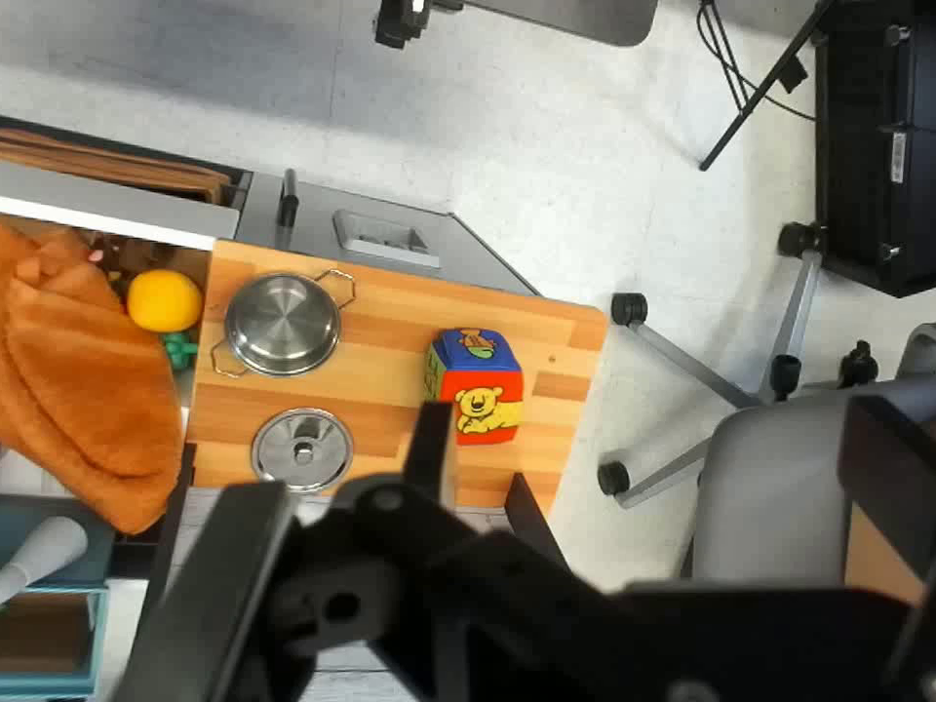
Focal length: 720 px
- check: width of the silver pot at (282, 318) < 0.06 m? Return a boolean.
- False
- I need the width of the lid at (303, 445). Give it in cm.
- Approximately 9.5 cm.
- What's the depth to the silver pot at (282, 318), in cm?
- Approximately 62.9 cm.
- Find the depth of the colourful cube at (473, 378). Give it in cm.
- Approximately 61.9 cm.
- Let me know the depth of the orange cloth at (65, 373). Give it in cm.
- Approximately 61.3 cm.
